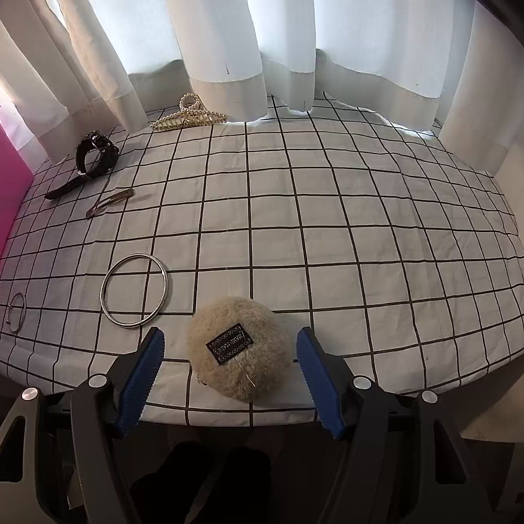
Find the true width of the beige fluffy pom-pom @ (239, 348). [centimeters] About 6.2 centimeters.
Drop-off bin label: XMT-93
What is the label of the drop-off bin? The drop-off bin is labelled XMT-93.
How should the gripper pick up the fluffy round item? Close the jaws gently around its sides so the soft item isn't squashed too hard.
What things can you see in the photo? There is a fluffy ball with a dark label, a black watch, a hair clip, metal rings, a beaded strand, a checked cloth and white curtains.
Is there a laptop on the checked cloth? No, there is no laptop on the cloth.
